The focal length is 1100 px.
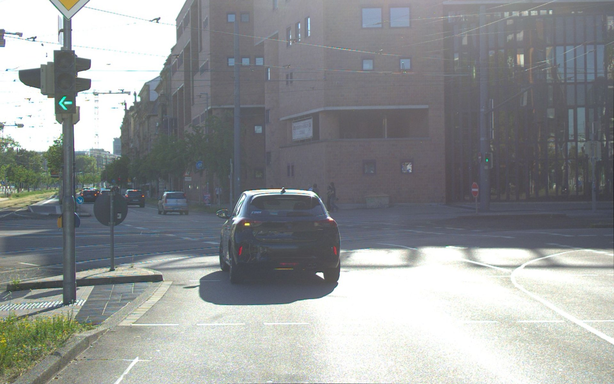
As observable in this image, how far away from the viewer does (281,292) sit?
1536cm

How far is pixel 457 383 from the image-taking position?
8.32 metres

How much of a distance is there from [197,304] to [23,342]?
14.1 feet

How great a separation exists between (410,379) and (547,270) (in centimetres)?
1144

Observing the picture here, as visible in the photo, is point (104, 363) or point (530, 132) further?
point (530, 132)

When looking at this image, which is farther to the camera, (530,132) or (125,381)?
(530,132)

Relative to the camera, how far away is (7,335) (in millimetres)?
9348

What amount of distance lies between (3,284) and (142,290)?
427 cm

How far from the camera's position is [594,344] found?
411 inches

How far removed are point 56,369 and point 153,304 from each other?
213 inches

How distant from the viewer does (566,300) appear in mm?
14240

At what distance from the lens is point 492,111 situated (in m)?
62.3

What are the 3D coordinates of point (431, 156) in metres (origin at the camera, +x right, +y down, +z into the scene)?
(8.11, -1.99, 70.40)

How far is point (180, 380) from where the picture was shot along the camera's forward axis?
831 cm

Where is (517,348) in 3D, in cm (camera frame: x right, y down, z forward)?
(198, 147, 1017)

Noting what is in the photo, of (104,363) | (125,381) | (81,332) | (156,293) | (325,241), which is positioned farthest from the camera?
(325,241)

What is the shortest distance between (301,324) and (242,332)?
3.13 feet

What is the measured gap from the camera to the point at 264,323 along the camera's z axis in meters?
11.8

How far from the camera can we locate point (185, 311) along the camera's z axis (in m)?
12.8

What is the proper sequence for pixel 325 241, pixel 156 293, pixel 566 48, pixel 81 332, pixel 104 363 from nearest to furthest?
pixel 104 363 < pixel 81 332 < pixel 156 293 < pixel 325 241 < pixel 566 48

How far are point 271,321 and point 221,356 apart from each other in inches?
95.2

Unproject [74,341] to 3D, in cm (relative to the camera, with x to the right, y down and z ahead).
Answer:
(-201, 134, 958)

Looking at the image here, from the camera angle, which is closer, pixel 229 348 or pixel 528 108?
pixel 229 348
